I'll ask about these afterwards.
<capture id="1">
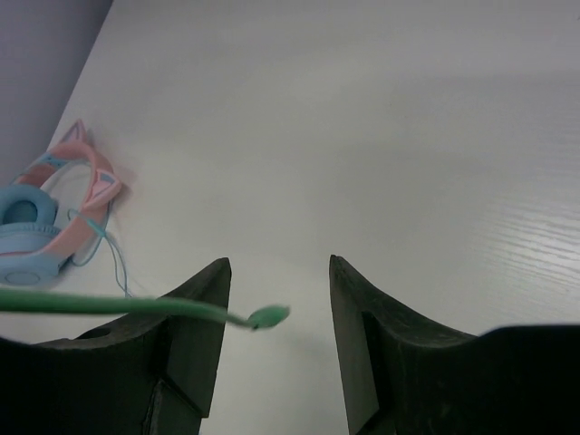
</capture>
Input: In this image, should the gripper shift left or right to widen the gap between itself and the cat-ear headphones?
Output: Right
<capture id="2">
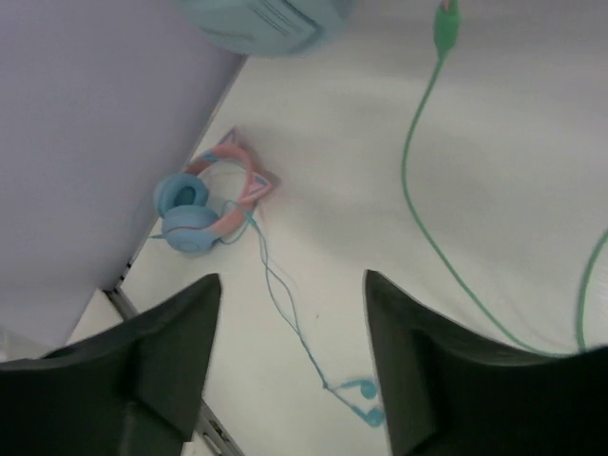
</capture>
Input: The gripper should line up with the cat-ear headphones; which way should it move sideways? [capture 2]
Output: Left
